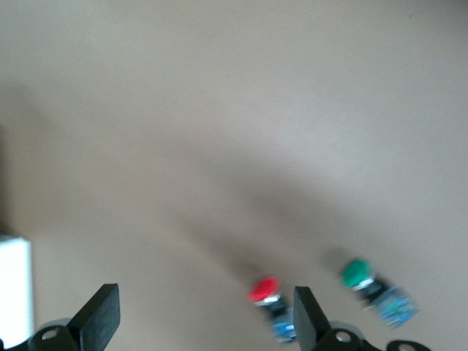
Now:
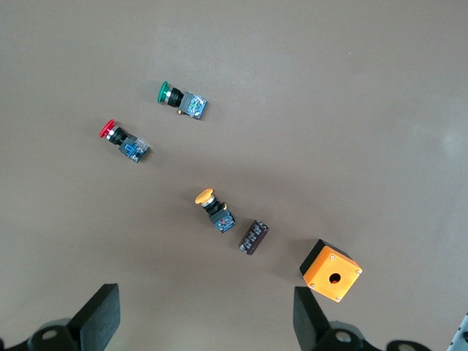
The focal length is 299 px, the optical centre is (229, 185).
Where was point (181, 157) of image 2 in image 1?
out of view
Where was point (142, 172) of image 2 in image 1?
[278, 346]
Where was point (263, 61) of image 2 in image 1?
out of view
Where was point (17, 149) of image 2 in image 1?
[142, 258]
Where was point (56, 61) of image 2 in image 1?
[228, 182]
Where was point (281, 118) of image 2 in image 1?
out of view
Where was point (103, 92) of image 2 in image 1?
[270, 237]
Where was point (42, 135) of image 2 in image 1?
[176, 255]
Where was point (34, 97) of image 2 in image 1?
[186, 211]
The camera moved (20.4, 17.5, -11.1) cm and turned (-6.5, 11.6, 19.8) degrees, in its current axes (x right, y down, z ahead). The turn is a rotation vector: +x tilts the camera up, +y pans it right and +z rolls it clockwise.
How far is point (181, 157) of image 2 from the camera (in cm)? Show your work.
Same point in image 1: out of view, so can't triangulate
Depth by eye ≈ 54.2 cm
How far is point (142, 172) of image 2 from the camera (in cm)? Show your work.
Same point in image 1: (278, 346)
Lens distortion: small
Corrected for the turn = (278, 346) rotated by (6.5, -11.6, -19.8) degrees = (259, 288)
Parallax in x = 259 - 142 = 117 px
Pixels from centre = 259 - 229 = 30 px
Depth = (focal length × move right - pixels from centre × move ahead) / parallax = (299 × 20.4 - 30 × (-11.1)) / 117 = (6099.6 - (-333)) / 117 = 6432.6 / 117 = 55.0 cm
